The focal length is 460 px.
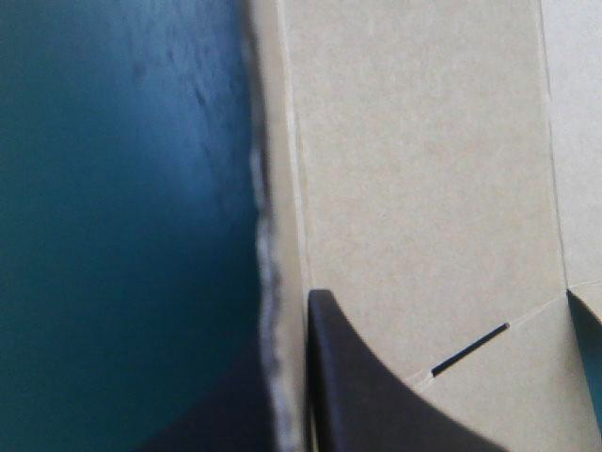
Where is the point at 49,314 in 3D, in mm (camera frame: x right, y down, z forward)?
(-126, 57, 239)

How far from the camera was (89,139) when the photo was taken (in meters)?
0.242

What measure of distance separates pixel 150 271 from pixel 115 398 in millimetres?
65

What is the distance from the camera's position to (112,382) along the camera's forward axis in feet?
0.777

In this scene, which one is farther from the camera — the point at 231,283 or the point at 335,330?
the point at 231,283

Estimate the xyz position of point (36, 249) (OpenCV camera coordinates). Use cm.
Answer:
(-13.3, 2.4, 23.9)

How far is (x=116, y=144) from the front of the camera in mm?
243

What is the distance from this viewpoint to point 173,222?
0.245 meters

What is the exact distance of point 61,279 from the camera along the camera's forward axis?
0.787 ft

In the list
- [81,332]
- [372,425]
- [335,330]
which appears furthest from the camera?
[81,332]

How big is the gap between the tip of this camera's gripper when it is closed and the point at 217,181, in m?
0.142

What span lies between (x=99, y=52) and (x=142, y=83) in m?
0.026

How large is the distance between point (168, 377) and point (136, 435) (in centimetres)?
3.2

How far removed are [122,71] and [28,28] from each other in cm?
5.0

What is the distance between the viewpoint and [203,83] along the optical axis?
0.248 meters

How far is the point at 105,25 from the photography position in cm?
24.3

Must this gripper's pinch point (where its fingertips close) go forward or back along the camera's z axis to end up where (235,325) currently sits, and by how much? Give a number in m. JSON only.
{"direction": "forward", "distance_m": 0.125}

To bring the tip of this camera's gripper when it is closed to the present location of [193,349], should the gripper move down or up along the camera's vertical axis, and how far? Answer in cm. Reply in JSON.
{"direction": "down", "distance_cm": 4.5}

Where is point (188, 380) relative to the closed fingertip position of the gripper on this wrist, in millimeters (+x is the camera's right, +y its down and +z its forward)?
(-58, 60, 121)

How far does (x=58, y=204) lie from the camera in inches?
9.45

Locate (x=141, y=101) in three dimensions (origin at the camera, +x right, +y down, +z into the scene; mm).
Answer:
(-82, -53, 245)

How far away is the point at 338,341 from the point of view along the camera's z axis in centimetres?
8.9

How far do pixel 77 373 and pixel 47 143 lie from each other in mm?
117

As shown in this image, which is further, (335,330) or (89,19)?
(89,19)

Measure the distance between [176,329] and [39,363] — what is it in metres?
0.070

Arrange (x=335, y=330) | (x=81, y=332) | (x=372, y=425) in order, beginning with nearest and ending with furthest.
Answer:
(x=372, y=425)
(x=335, y=330)
(x=81, y=332)
